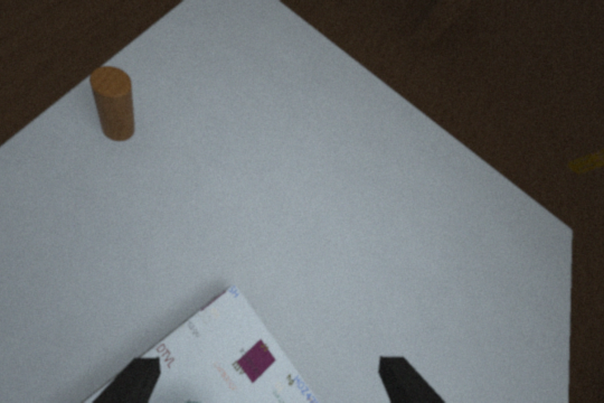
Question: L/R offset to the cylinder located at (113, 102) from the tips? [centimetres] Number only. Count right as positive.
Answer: -12.7

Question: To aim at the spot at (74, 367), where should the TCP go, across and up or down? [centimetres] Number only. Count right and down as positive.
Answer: (-15.3, 10.5)

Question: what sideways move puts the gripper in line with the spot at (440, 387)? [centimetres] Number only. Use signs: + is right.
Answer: 18.5

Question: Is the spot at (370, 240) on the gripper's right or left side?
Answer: right

